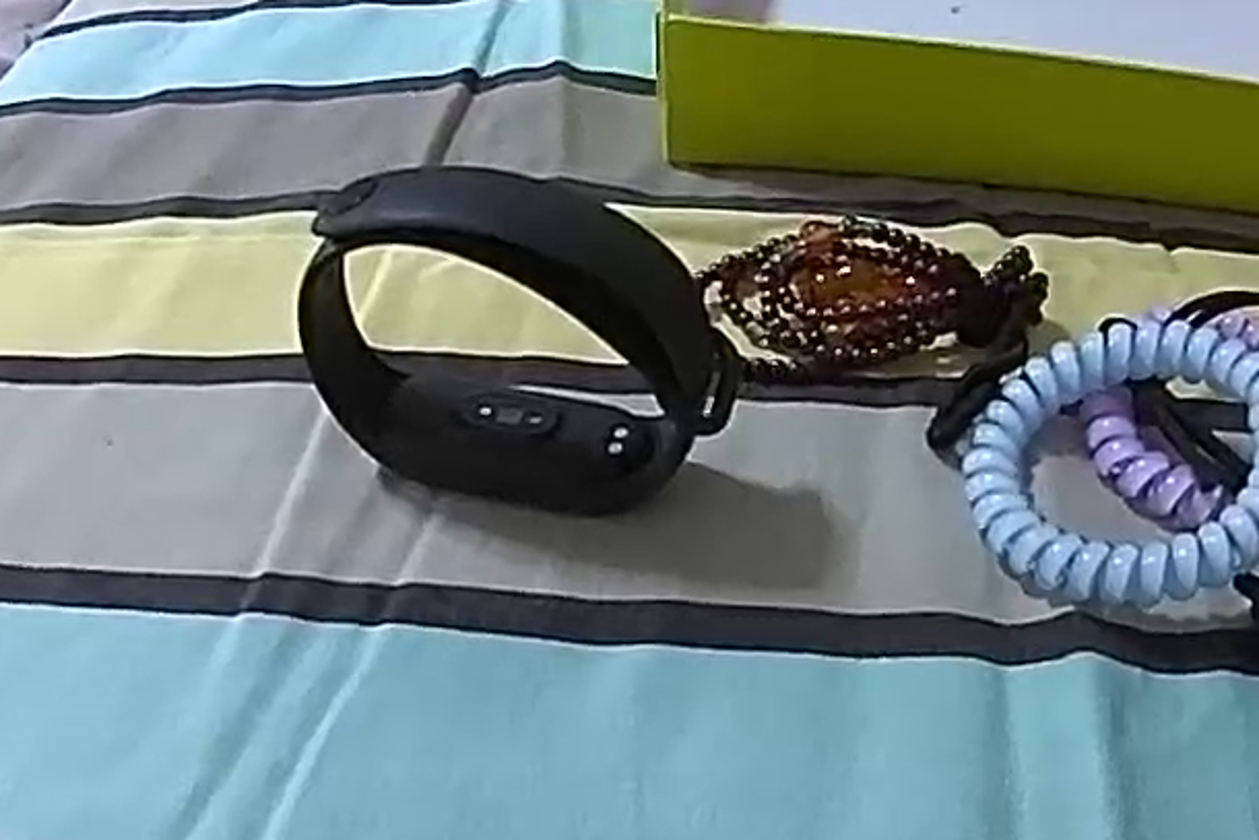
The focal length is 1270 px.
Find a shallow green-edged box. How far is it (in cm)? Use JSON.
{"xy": [966, 3], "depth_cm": 30.6}
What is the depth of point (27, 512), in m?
0.198
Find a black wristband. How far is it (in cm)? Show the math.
Location: (541, 448)
Opposite edges: (299, 291), (736, 390)
Span in the image = √((736 − 299)² + (390 − 291)²) = 448 px
Actual span ≈ 6.7 cm
Distance = focal length × actual span / span in the image = 1270 × 6.7 / 448 = 19.0 cm
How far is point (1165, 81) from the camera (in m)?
0.225
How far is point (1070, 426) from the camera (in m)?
0.206
